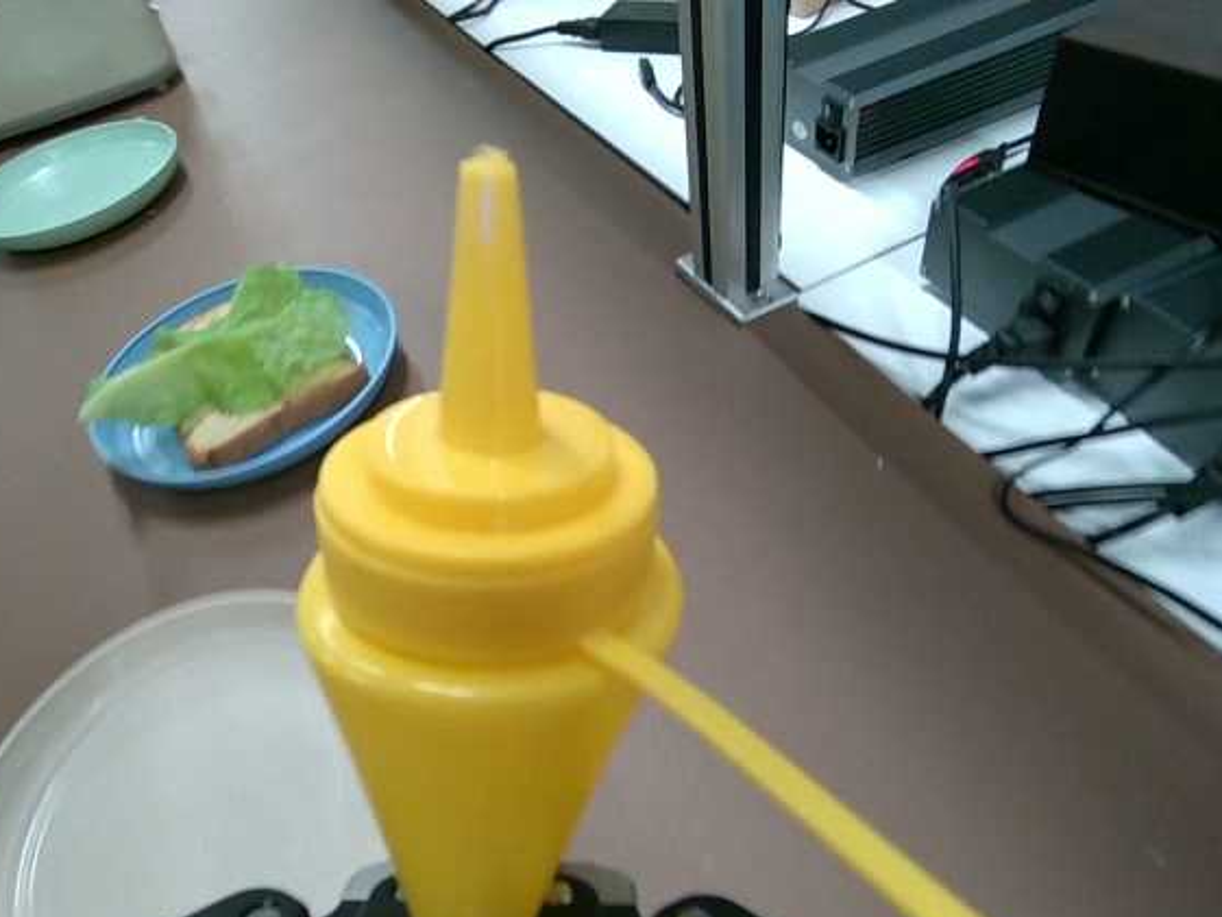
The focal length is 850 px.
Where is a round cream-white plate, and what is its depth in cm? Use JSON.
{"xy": [179, 774], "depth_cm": 37.2}
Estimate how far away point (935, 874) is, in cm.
30.0
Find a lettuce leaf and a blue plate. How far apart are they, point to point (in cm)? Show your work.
Lettuce leaf: pixel (286, 327), depth ≈ 51.3 cm
Blue plate: pixel (140, 451), depth ≈ 49.2 cm
Offset across the image ≈ 11.1 cm
Depth offset = 51.3 − 49.2 = 2.1 cm
Total distance = √(offset across the image² + depth offset²) = √(11.1² + 2.1²) = 11.3 cm
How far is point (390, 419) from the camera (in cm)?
9.7
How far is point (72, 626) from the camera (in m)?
0.445
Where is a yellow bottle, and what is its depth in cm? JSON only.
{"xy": [484, 512], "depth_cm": 8.7}
